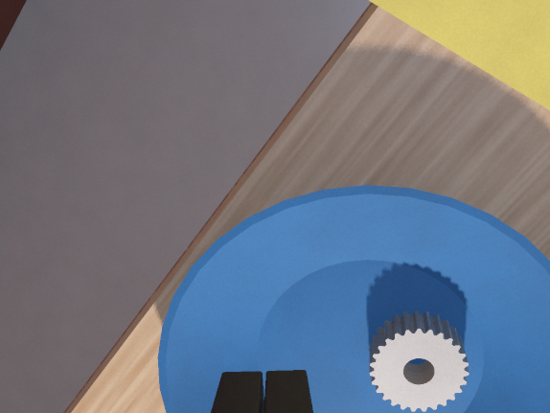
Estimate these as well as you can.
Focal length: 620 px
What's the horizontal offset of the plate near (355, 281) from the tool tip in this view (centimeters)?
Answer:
3.0 right
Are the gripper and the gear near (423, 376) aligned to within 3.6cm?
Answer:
Nope.
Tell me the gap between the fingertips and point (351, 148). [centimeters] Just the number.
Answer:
10.2
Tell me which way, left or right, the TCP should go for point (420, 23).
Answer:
right
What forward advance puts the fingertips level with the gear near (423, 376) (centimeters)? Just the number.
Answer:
6.8
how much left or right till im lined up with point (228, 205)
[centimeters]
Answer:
1.8 left
